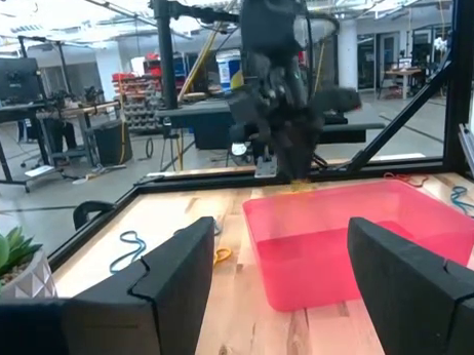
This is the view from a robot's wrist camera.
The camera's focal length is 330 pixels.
lateral and vertical TCP move to the pink bin seen at (298, 268) (centimeters; count left and down as positive): (-3.3, +13.8)
the pink bin seen at (298, 268) distance from viewpoint (centimeters): 31.8
